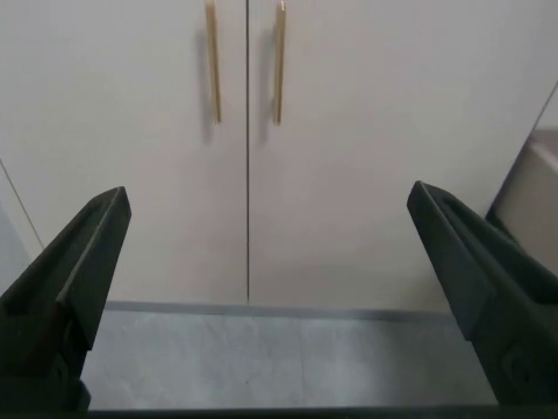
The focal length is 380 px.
Query: Does the spot at (365, 125) or the spot at (222, 239) sit farther from the camera?
Result: The spot at (222, 239)
Query: depth check: the spot at (417, 283) beyond the spot at (140, 309)? (Y/N)
Result: N
Query: distance from camera to the spot at (119, 300)? Don't use digits.
Result: Seventy-eight centimetres
Query: The spot at (421, 270) and the spot at (515, 36): which one is nearer to the camera?
Result: The spot at (515, 36)
